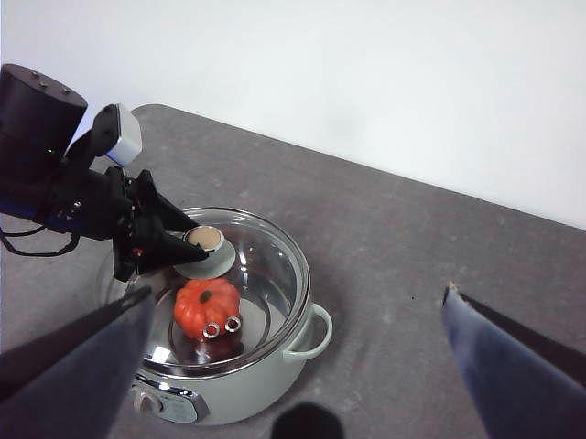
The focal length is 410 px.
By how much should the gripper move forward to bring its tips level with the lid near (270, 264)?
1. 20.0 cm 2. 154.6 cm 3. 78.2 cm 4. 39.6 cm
4
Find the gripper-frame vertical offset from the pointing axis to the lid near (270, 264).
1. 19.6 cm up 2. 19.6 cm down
2
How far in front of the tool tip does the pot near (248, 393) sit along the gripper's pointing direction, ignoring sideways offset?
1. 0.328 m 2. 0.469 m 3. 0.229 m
3
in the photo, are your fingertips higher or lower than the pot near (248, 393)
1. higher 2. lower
1
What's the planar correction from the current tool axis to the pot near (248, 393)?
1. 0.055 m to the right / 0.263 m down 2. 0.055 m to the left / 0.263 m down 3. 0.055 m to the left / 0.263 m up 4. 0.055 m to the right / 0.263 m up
2
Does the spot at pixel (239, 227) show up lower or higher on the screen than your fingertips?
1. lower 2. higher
2
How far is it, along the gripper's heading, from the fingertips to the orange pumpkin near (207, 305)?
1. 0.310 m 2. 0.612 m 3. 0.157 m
1
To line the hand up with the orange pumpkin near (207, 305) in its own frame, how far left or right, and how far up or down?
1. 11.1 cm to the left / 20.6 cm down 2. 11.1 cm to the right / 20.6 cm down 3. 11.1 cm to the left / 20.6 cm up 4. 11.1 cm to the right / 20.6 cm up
1
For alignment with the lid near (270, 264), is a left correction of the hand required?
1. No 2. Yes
2
